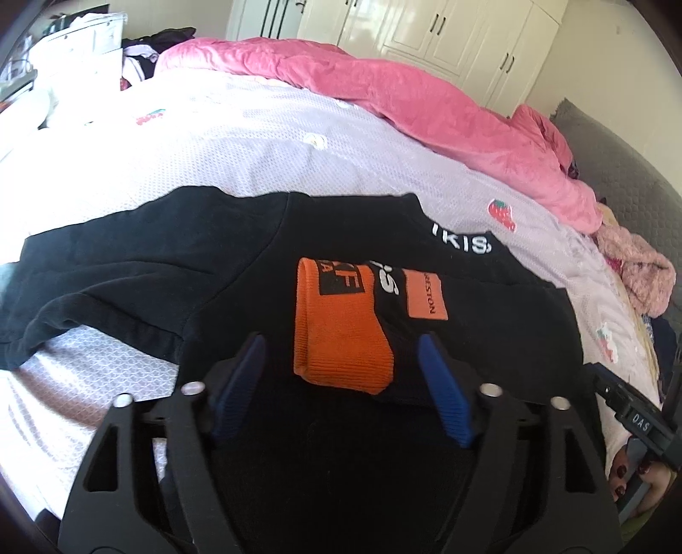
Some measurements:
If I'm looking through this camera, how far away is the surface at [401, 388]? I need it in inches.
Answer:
Looks like 5.5 inches.
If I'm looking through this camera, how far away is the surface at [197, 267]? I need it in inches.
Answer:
Looks like 5.8 inches.
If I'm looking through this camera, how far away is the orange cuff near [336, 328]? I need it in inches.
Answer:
Looks like 5.9 inches.
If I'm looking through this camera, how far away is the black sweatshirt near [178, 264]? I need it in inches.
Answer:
Looks like 5.6 inches.
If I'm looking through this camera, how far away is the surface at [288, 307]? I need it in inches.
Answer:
Looks like 6.1 inches.
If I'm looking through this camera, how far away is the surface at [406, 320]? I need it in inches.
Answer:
Looks like 7.3 inches.
